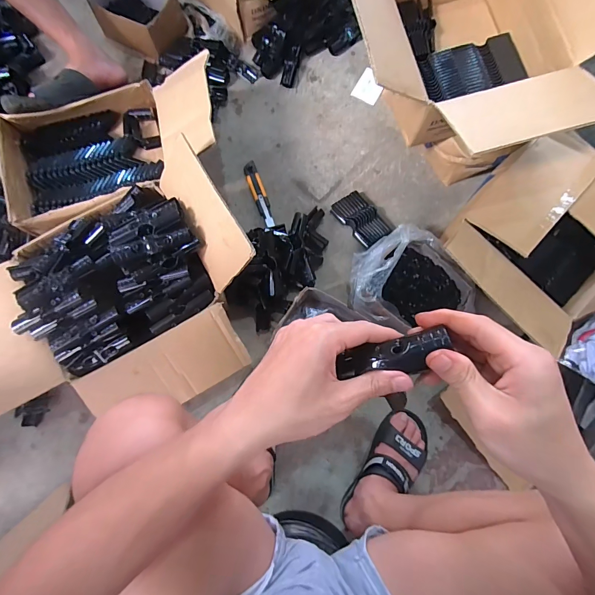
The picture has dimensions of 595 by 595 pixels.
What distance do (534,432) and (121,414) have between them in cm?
35.0

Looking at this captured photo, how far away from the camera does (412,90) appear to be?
557mm

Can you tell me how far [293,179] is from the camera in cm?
83.9

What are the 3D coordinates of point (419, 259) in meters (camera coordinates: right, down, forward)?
(0.263, -0.082, 0.731)

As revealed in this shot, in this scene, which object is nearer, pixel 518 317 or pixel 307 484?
pixel 518 317

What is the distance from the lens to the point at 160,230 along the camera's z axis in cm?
59.8

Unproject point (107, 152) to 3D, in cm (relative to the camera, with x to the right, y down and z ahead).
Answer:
(-43.3, -33.1, 77.5)

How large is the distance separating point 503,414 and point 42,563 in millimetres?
343

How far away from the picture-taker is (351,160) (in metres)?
0.84

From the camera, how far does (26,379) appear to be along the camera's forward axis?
0.60 metres

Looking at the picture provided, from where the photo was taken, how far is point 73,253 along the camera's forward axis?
25.43 inches

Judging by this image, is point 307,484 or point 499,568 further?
point 307,484

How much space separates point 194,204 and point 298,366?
0.47 meters

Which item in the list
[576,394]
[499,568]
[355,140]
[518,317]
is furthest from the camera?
[355,140]

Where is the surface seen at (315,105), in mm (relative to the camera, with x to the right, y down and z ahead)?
(47, -496, 877)

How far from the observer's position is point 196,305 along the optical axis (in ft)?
2.10

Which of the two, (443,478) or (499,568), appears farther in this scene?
(443,478)

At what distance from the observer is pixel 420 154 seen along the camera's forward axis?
843 mm

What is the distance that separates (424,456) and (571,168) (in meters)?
0.65

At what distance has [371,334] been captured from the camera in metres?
0.28

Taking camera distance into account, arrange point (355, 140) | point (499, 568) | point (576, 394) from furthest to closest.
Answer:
point (355, 140) > point (576, 394) > point (499, 568)

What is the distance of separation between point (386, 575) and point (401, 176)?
0.78 m

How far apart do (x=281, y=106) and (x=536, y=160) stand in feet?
1.97
